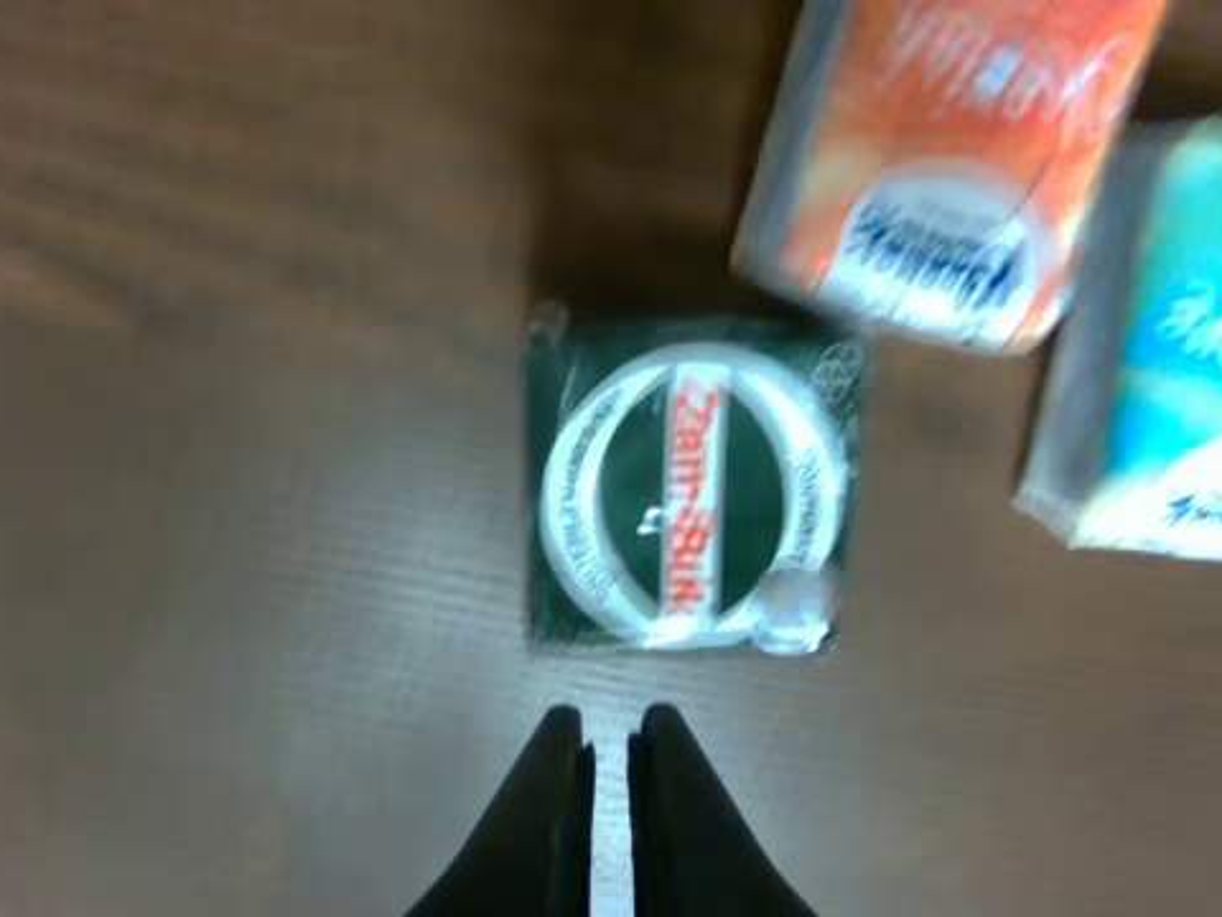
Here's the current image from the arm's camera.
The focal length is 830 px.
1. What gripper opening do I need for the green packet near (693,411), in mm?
The green packet near (693,411): about 60 mm.
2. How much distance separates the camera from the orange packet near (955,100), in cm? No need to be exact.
Looks like 13 cm.
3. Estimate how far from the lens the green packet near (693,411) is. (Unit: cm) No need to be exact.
It's 15 cm away.
